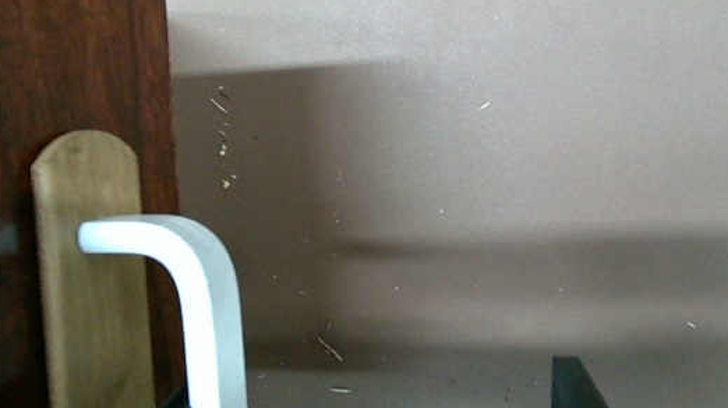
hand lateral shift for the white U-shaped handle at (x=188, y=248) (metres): 0.04 left
